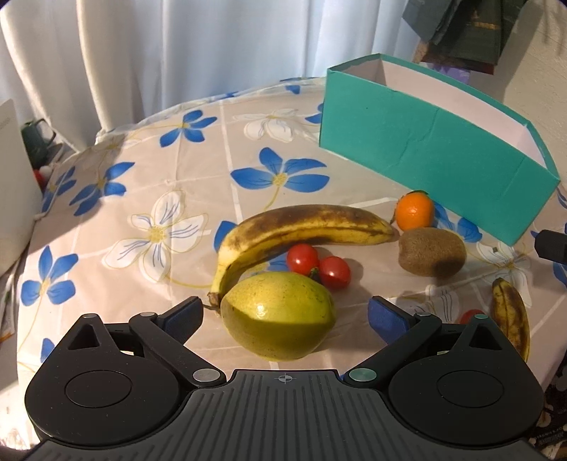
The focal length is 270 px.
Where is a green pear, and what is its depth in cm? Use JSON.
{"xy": [280, 317], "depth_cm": 14.0}
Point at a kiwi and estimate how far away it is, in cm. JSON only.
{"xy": [431, 252], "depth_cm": 19.7}
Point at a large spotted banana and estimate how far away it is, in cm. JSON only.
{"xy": [301, 227], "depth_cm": 21.7}
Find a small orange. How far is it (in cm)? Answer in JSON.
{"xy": [415, 211], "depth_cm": 22.4}
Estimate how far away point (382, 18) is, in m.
0.456
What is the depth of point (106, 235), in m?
0.244
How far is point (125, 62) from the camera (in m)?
0.343
